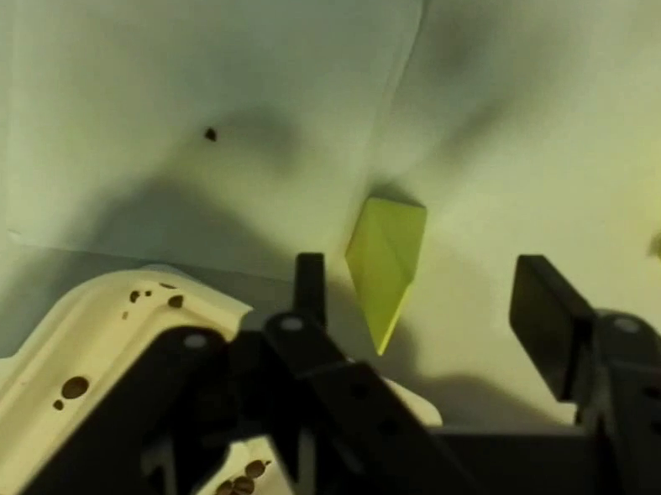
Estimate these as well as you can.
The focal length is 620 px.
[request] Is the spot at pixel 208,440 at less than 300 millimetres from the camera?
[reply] yes
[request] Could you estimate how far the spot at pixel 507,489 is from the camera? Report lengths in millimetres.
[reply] 86 millimetres
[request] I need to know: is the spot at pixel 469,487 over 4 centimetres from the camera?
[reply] yes
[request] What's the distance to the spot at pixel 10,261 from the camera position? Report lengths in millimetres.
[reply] 223 millimetres
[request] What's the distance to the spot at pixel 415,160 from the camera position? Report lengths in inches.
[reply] 9.1 inches
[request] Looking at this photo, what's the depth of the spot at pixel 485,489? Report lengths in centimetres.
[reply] 8.4 centimetres
